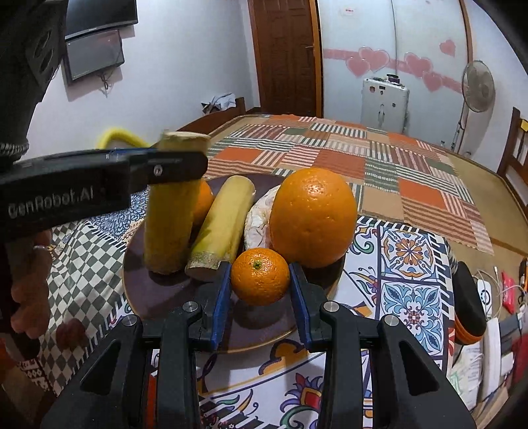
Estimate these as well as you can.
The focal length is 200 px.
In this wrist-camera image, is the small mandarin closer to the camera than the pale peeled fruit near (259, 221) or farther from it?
closer

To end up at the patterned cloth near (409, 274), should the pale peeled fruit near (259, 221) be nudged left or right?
right

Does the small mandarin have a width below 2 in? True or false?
true

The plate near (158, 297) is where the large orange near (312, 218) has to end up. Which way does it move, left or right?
left

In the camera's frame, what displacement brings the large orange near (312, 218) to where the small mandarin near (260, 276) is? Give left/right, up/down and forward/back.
1.1 in left, 1.1 in down, 0.3 in back

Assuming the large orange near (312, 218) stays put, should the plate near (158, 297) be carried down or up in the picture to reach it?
up

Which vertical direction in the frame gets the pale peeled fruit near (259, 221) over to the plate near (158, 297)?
down

